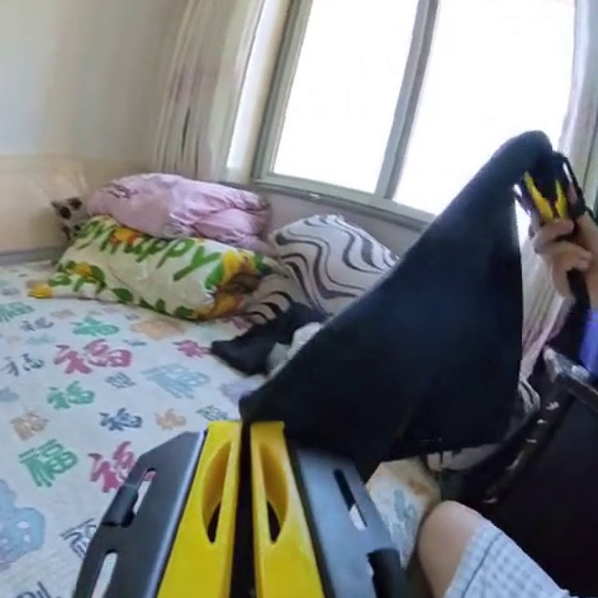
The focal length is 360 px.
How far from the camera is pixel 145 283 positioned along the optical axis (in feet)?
4.219

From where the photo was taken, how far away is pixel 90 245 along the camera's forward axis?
1.461 metres

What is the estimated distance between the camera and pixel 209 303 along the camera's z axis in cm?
125.2

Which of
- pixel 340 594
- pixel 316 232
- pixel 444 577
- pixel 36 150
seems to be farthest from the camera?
pixel 36 150

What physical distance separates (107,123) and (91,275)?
1229 mm

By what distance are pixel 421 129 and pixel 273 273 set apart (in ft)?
3.153

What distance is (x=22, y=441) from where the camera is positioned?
48.3cm

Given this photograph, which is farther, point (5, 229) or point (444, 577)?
point (5, 229)

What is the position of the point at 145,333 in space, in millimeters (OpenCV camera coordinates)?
(-485, 94, 1065)

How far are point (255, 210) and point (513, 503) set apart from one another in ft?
4.881

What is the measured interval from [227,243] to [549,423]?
124.1 centimetres

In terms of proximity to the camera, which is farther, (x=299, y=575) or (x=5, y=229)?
(x=5, y=229)

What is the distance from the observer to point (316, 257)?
1170mm

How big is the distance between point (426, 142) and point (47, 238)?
1.985 meters

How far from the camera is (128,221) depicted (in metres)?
1.476

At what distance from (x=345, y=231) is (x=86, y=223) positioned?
1.256 metres

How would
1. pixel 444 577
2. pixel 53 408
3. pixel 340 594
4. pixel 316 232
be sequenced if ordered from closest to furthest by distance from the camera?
pixel 340 594 < pixel 444 577 < pixel 53 408 < pixel 316 232

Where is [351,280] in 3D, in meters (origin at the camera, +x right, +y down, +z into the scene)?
(0.151, -0.056, 1.050)

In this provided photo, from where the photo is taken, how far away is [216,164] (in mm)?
1846

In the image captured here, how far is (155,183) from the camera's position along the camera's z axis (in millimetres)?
1550

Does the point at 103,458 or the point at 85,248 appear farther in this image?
the point at 85,248

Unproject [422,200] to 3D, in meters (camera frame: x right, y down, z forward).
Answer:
(0.553, -0.459, 1.592)

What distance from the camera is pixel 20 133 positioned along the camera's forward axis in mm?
1545
